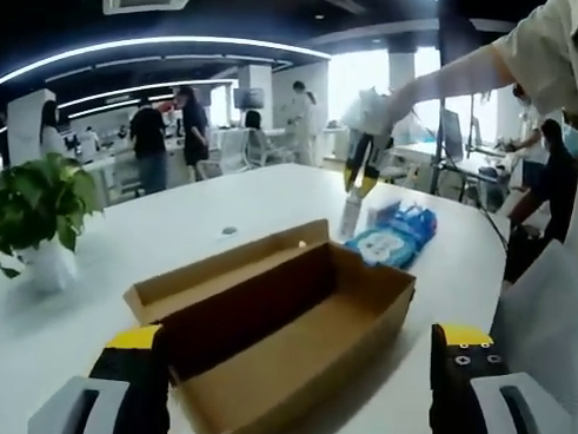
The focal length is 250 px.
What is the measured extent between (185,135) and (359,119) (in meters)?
2.824

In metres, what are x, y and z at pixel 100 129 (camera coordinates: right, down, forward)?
(-4.477, -2.063, 4.358)

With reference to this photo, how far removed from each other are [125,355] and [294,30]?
529.5cm

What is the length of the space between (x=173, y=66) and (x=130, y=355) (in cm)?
631.1

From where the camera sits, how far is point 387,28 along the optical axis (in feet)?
10.271

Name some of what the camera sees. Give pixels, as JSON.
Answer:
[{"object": "potted plant", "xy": [32, 215]}]

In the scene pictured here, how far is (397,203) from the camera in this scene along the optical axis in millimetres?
612

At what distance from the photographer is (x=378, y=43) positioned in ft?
12.720

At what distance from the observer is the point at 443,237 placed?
1.780 feet

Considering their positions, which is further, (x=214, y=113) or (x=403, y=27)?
(x=214, y=113)

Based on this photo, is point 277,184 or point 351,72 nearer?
point 277,184

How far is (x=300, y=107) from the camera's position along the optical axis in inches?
140.74

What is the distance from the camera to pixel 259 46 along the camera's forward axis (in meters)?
4.520

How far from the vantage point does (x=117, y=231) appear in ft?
2.107

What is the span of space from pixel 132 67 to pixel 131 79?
0.744 m

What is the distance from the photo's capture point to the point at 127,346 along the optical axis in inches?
2.97

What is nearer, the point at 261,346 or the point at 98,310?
the point at 261,346

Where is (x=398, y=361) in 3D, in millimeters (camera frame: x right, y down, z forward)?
(138, 185, 257)
